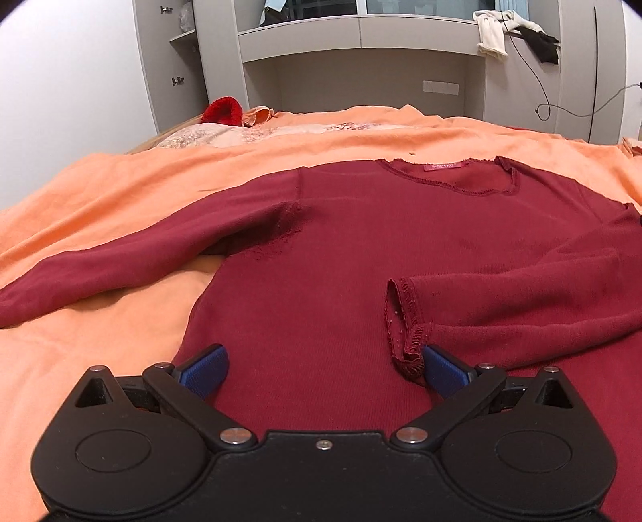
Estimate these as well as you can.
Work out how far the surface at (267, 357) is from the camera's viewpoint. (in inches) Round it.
6 inches
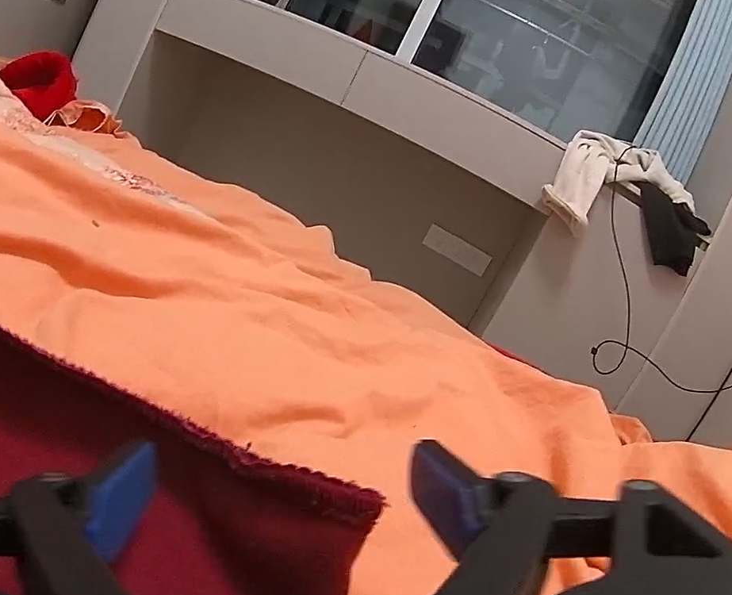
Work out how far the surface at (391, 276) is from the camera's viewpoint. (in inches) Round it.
88 inches
